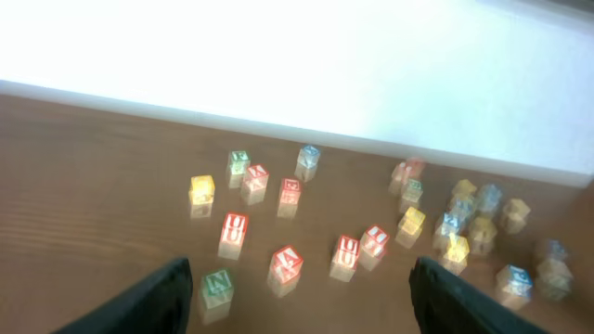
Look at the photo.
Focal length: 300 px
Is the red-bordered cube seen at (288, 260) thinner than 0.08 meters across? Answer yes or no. yes
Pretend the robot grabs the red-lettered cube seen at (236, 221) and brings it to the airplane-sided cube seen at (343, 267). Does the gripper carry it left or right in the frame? right
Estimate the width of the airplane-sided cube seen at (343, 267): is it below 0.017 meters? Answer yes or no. no
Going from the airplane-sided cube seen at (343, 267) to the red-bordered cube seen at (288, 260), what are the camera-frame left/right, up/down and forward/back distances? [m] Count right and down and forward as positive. -0.077, -0.025, -0.048
